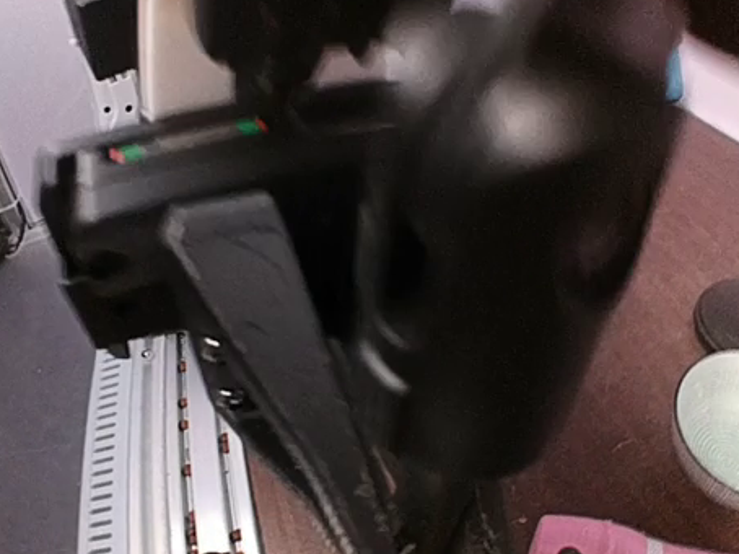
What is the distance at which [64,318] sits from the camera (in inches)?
19.79

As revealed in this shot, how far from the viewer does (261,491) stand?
0.340 metres

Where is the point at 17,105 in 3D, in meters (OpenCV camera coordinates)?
(-0.449, -0.219, 0.582)

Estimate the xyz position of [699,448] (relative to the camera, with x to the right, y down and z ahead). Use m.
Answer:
(0.209, 0.108, 0.295)

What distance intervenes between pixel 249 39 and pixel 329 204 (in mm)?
36

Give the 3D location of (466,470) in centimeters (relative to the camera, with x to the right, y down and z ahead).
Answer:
(1.5, 2.9, 7.9)

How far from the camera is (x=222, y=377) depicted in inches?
4.52

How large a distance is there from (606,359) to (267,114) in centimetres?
36.3

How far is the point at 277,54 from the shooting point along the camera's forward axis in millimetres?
77

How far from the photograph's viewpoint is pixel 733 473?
0.912 feet

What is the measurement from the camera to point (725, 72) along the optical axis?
0.668 meters

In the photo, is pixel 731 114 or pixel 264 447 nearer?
pixel 264 447

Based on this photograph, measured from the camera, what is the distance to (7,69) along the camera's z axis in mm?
552

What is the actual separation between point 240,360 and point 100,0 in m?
0.158

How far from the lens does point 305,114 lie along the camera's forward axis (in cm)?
10.2

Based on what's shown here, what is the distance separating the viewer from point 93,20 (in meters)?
0.168

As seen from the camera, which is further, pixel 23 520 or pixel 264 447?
pixel 23 520

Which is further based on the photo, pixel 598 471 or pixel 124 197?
pixel 598 471

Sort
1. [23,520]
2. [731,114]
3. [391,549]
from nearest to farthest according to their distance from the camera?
[391,549]
[23,520]
[731,114]

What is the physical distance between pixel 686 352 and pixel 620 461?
12.1 centimetres

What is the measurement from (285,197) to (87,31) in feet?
0.454

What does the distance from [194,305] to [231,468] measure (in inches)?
12.16

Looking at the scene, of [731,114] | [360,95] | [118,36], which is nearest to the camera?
[360,95]
